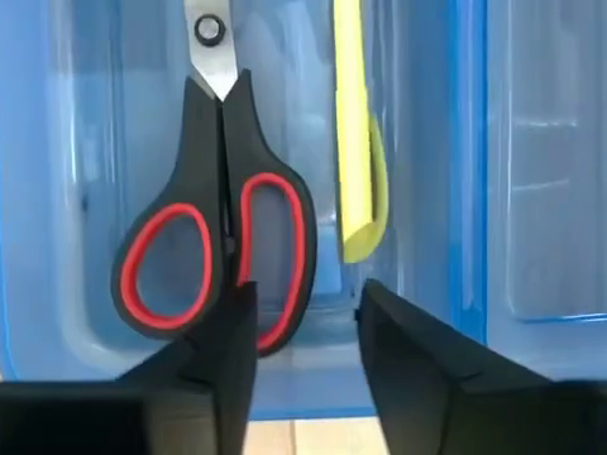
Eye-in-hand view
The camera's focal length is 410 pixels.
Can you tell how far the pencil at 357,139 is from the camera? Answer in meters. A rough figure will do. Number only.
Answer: 0.15
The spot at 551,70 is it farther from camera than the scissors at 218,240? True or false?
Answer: true
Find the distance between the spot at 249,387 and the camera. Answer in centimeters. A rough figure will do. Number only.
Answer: 9
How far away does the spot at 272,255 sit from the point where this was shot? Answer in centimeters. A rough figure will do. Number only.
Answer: 15
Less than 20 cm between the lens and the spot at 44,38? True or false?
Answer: true
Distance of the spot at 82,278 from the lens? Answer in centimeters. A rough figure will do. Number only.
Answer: 15
